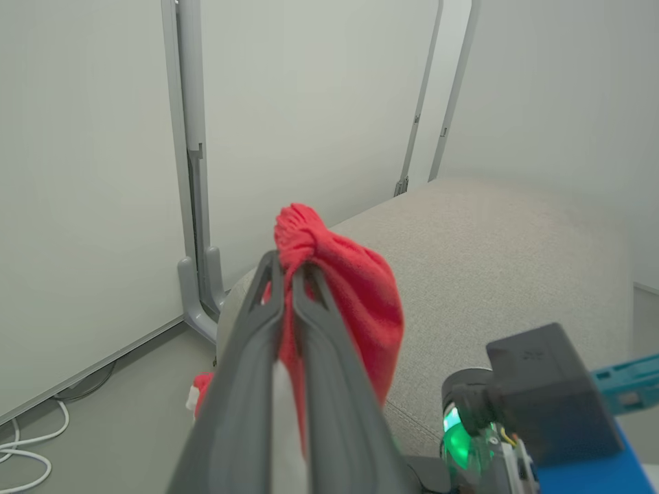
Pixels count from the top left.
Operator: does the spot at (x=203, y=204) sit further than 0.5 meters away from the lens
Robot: Yes.
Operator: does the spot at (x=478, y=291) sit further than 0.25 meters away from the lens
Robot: Yes.
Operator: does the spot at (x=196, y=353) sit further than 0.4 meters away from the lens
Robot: Yes.
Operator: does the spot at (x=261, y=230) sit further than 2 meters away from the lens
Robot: No.
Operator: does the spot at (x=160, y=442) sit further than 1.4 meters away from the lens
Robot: No.
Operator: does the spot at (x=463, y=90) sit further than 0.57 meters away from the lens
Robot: Yes.
